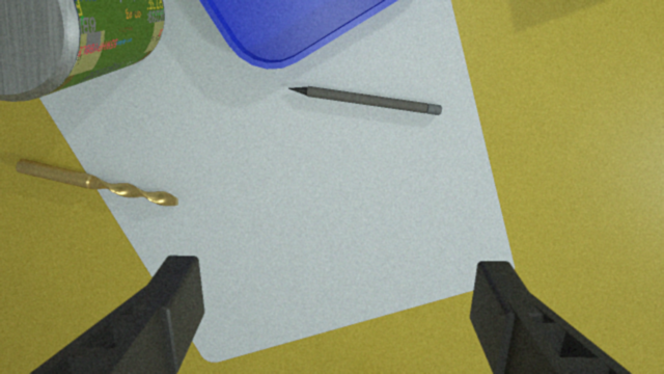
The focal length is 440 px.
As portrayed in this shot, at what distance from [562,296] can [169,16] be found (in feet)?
1.207

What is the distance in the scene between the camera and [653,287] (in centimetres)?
36.5

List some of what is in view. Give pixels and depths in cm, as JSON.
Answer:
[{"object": "can", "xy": [72, 42], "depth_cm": 18.8}, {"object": "pen", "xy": [369, 100], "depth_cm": 29.8}]

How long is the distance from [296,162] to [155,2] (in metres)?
0.135

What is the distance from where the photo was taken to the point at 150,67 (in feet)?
0.977

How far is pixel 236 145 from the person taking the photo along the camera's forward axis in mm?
320

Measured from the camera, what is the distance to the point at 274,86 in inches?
11.90

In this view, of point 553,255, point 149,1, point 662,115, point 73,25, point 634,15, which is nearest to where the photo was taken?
point 73,25

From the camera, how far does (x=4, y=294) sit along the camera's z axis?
0.375m

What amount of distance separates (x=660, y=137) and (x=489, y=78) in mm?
133

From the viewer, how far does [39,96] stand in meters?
0.199

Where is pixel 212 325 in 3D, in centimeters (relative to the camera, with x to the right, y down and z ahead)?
(-10.4, 12.0, 38.6)

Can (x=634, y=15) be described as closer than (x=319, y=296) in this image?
Yes

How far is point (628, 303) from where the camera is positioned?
1.220 ft

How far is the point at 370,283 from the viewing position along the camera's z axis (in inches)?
14.41

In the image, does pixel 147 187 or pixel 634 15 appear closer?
pixel 634 15

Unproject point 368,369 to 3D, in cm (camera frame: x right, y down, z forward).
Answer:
(3.4, 16.6, 40.4)

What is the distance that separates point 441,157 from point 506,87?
6.4 centimetres
